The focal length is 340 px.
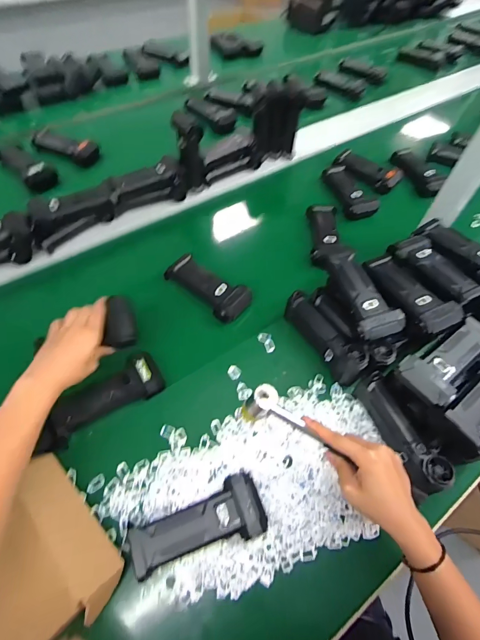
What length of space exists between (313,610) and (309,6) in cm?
178.6

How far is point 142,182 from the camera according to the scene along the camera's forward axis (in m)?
0.690

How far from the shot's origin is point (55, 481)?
409 mm

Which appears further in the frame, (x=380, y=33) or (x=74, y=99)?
(x=380, y=33)

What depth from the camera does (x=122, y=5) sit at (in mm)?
1288

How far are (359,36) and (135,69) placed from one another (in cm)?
104.5

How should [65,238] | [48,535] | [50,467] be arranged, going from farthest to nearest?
[65,238] > [50,467] > [48,535]

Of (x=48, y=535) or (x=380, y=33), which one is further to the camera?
(x=380, y=33)

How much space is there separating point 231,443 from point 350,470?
0.163 m

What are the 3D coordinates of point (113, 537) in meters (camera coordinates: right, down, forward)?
(-0.152, 0.261, 0.412)

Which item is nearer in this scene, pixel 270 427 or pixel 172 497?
pixel 172 497

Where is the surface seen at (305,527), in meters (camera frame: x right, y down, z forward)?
(0.081, 0.257, 0.424)

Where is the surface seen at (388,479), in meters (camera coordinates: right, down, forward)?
(0.158, 0.170, 0.366)

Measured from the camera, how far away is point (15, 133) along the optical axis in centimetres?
98.0

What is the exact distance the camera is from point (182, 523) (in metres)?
0.397

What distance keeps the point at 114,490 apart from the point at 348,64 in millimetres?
1385

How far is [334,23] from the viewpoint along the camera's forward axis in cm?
140.0

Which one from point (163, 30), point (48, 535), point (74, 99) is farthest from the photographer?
point (163, 30)

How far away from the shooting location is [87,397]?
0.555 m

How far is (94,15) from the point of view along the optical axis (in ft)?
4.199

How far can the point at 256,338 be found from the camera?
568 mm

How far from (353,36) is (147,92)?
97.8cm

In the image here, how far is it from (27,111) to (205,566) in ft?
3.868
